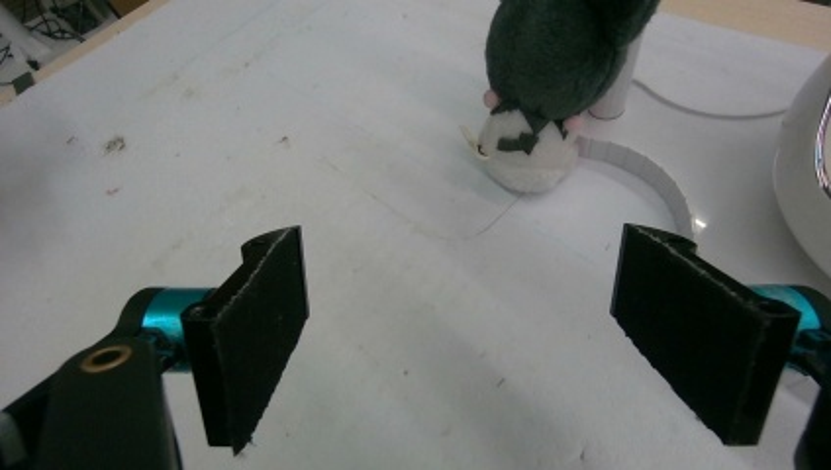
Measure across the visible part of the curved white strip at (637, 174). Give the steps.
Physical size ≈ 6.9 cm
Opposite edges: (592, 139), (695, 220)
Size in the image = √((695 − 592)² + (220 − 139)²) = 131 px
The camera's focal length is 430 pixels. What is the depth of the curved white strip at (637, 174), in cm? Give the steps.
Depth = focal length × physical size ÷ size in the image = 430 × 6.9 ÷ 131 = 22.6 cm
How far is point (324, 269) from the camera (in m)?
0.241
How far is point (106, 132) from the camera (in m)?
0.359
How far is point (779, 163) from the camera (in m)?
0.165
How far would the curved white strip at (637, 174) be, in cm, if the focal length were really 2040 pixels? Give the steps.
Depth = focal length × physical size ÷ size in the image = 2040 × 6.9 ÷ 131 = 107.5 cm
